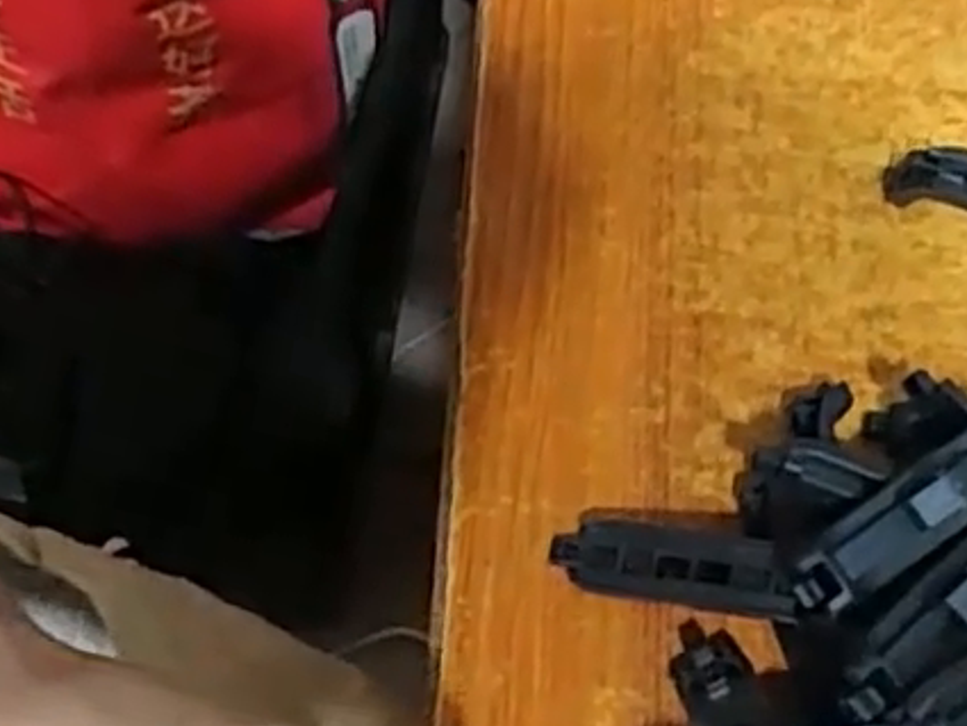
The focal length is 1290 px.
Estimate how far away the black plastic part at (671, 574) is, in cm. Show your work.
Endpoints: (551, 545), (789, 579)
True size ≈ 5.7 cm
Size in the image = √((789 − 551)² + (579 − 545)²) = 240 px
Distance from the camera = focal length × true size / size in the image = 1290 × 5.7 / 240 = 30.6 cm
